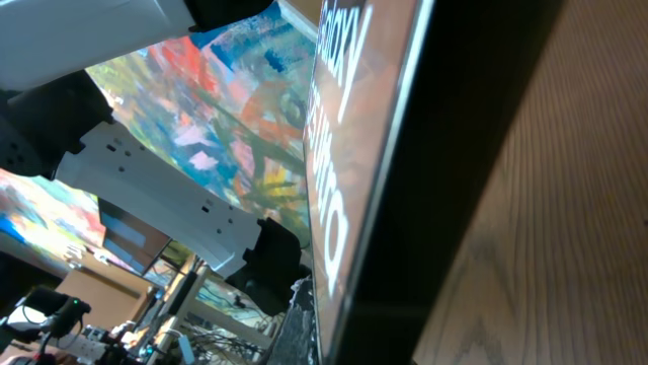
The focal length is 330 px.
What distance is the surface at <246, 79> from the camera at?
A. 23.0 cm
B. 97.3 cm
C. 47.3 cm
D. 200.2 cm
B.
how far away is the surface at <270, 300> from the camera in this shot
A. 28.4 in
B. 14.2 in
B.
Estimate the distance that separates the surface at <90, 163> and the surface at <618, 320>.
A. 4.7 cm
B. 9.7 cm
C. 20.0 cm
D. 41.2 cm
D.
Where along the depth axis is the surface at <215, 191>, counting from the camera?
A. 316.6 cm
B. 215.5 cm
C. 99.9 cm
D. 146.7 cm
D.
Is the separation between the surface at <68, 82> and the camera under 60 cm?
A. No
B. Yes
B.
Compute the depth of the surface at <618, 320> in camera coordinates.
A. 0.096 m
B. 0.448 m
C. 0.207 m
C.
